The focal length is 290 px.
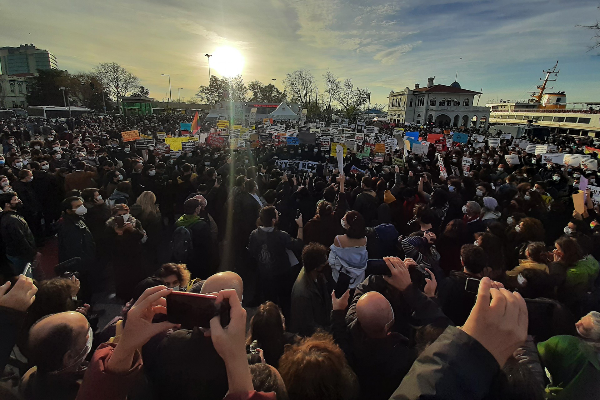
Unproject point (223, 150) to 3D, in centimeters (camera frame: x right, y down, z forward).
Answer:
(-328, -215, 1236)

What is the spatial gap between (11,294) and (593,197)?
914 centimetres

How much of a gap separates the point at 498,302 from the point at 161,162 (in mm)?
7310

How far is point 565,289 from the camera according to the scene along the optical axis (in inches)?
120

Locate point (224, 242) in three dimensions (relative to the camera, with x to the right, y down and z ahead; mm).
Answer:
(-1569, 877, 5988)

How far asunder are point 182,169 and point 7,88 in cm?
10617

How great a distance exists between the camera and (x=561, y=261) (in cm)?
312

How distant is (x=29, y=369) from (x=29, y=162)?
8944 mm

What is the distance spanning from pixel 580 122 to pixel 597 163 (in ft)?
153

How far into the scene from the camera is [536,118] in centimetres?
5259

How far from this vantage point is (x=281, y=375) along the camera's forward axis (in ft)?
4.87

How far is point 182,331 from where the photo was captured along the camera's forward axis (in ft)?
5.26

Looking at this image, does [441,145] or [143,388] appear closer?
[143,388]

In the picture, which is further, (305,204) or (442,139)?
(442,139)

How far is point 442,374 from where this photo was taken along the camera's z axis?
108cm

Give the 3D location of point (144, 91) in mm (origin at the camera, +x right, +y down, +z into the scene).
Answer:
(-42933, -29842, 79062)

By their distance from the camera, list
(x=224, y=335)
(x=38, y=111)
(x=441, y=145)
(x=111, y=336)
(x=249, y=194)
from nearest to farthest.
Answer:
(x=224, y=335)
(x=111, y=336)
(x=249, y=194)
(x=441, y=145)
(x=38, y=111)

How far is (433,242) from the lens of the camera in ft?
11.7

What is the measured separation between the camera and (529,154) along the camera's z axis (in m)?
14.2

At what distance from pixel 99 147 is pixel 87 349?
13670 mm

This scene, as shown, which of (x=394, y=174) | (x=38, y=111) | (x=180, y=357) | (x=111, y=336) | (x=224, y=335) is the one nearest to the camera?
(x=224, y=335)

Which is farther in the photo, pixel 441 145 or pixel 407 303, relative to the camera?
pixel 441 145

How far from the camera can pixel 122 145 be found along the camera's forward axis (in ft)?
47.1
